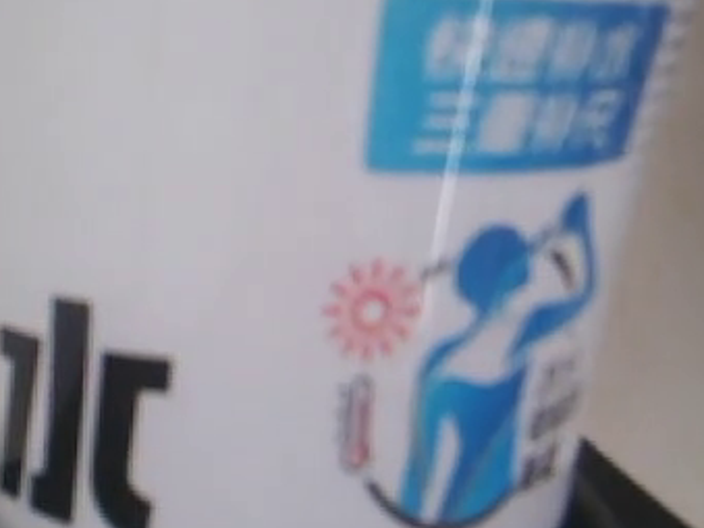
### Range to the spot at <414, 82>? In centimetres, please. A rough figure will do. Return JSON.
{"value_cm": 6}

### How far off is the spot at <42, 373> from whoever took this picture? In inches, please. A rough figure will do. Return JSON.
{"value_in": 3}

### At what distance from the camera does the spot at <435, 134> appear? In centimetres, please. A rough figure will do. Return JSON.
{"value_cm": 6}

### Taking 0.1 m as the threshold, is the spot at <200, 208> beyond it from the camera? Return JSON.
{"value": false}

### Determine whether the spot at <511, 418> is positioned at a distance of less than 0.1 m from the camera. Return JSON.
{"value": true}

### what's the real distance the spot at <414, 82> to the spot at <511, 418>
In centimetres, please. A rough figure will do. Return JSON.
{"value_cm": 3}

